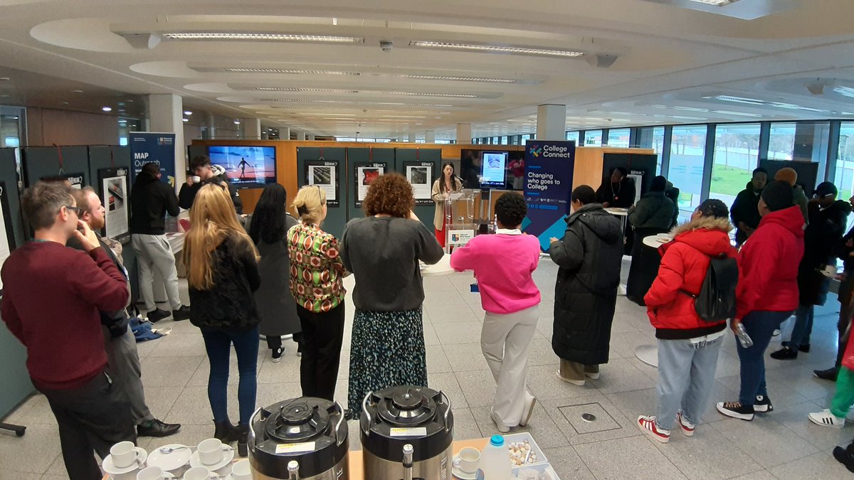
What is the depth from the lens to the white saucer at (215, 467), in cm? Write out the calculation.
Edge pixels: (189, 463), (235, 454)
Real span parallel to the image plane ≈ 16.9 cm
Span in pixels = sqrt((235 - 189)^2 + (463 - 454)^2) = 47 px
Focal length ≈ 470 px
Distance = focal length * real span / span in pixels = 470 * 16.9 / 47 = 169.0 cm
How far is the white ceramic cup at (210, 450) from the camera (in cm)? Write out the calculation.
Edge pixels: (210, 438), (210, 465)
Real span parallel to the image plane ≈ 9.7 cm
Span in pixels = 465 - 438 = 27 px
Distance = focal length * real span / span in pixels = 470 * 9.7 / 27 = 168.9 cm
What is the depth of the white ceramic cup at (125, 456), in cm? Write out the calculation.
Edge pixels: (110, 454), (137, 454)
Real span parallel to the image plane ≈ 9.4 cm
Span in pixels = 137 - 110 = 27 px
Distance = focal length * real span / span in pixels = 470 * 9.4 / 27 = 163.6 cm
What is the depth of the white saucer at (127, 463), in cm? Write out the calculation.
Edge pixels: (101, 463), (146, 463)
Real span parallel to the image plane ≈ 15.2 cm
Span in pixels = 146 - 101 = 45 px
Distance = focal length * real span / span in pixels = 470 * 15.2 / 45 = 158.8 cm
